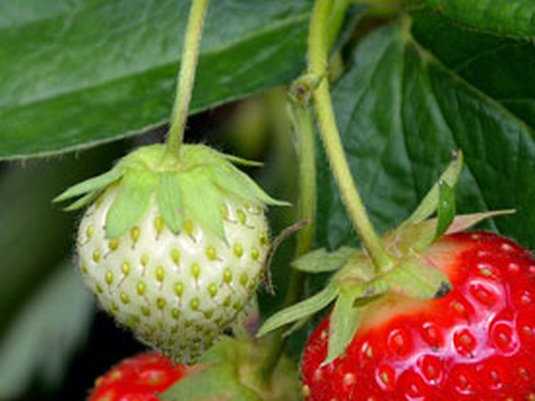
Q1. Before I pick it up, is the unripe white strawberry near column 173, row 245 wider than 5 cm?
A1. No.

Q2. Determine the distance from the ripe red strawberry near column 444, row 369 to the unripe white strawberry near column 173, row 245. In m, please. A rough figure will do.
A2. 0.03 m.

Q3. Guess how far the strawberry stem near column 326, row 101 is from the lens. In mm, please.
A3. 215 mm.

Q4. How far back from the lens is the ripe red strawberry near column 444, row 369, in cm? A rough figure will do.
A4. 21 cm.

